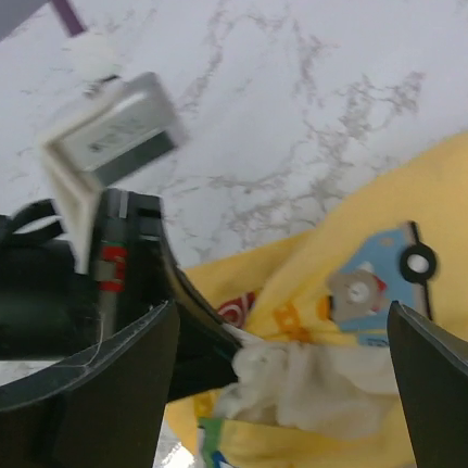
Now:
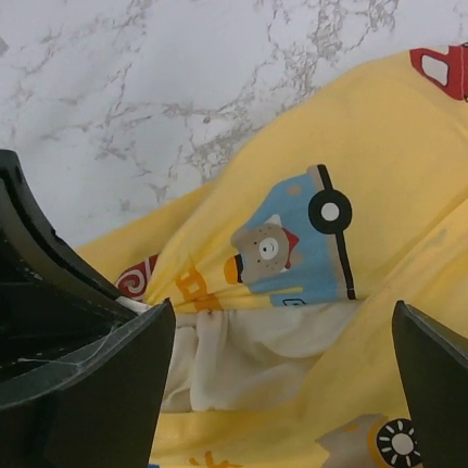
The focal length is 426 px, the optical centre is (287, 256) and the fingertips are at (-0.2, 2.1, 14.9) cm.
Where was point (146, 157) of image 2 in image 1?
[192, 223]
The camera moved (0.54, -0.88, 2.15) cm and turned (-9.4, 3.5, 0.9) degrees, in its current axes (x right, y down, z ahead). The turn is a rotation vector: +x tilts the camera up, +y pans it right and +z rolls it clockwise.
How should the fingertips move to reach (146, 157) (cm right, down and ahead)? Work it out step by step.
Match in image 1: (192, 223)
Lens distortion: small, but the parallax is too slight for a reliable depth
Depth ~ 32.2 cm
Right of the camera = (x - centre x) * depth / focal length = (146 - 287) * 32.2 / 426 = -10.7 cm
Down from the camera = (y - centre y) * depth / focal length = (157 - 256) * 32.2 / 426 = -7.5 cm
Offset = (right, down, depth) - fingertips = (-10.7, -7.5, 32.2) - (-0.2, 2.1, 14.9) = (-10.5, -9.6, 17.3) cm
Would closing now pinch that exact spot? no
